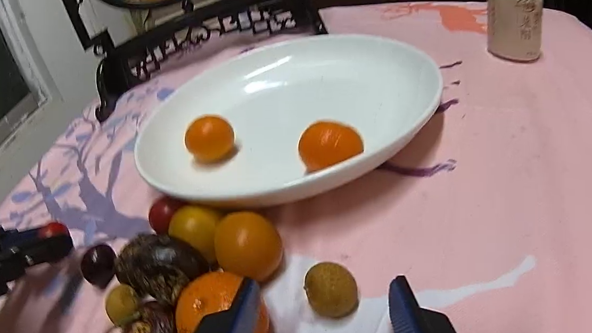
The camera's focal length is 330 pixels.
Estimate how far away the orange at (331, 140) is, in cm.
19.8
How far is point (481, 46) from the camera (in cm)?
32.7
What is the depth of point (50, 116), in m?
0.94
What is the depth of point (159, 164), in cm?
23.7
